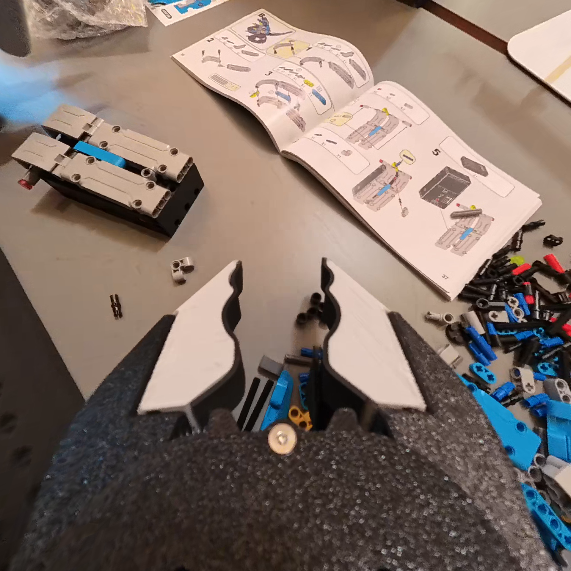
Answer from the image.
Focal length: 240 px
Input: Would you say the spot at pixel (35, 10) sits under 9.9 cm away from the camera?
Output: no
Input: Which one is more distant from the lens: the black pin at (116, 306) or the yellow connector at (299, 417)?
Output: the black pin
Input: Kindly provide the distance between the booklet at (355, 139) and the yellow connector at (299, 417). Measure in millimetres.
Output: approximately 220 mm
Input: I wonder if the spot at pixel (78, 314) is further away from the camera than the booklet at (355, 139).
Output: no
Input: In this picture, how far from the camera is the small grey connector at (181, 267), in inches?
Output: approximately 7.1 in
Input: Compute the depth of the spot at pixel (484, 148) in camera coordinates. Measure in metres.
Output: approximately 0.219 m
